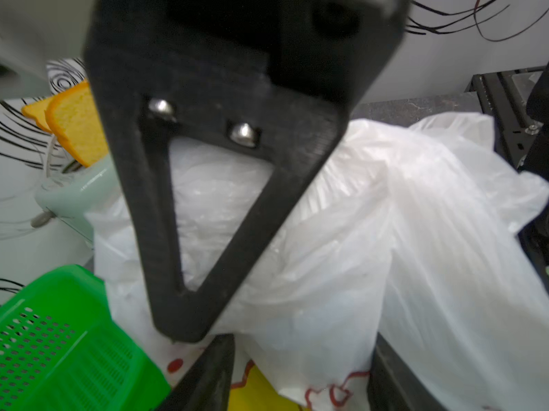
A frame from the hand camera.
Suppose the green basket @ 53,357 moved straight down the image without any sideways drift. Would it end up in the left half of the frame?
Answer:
Yes
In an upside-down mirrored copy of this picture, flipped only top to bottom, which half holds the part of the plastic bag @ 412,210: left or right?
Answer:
Right
